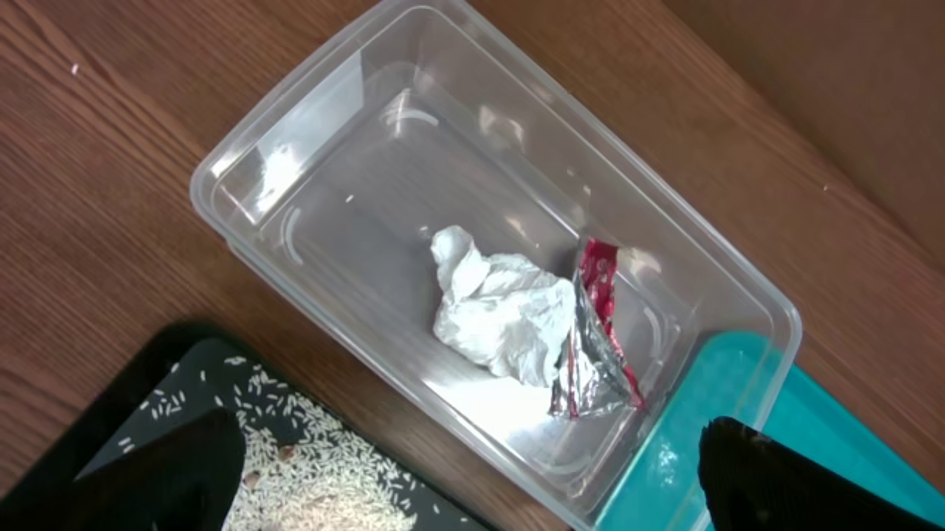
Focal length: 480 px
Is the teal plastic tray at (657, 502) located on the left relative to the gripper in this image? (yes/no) no
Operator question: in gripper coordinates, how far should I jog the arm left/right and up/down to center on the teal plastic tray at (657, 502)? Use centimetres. right by 13.8 centimetres and down by 24.4 centimetres
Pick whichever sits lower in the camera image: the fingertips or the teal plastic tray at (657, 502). the teal plastic tray at (657, 502)
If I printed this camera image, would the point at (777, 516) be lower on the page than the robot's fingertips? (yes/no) yes
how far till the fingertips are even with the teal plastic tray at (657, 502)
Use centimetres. about 17.3 centimetres
